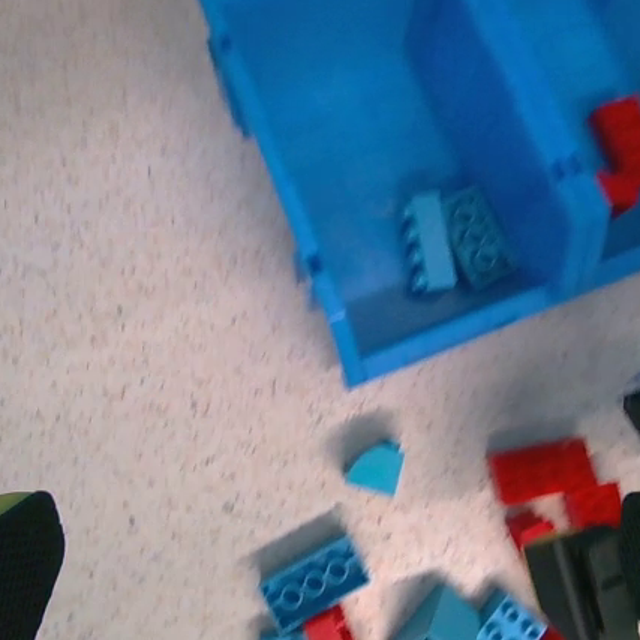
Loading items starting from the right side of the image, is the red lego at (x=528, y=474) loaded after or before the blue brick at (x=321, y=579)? Before.
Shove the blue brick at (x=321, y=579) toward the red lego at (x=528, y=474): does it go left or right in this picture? Right.
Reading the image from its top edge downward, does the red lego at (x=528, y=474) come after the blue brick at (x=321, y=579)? No.
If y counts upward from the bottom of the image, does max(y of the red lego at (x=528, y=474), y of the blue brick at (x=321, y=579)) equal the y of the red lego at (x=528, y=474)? Yes.
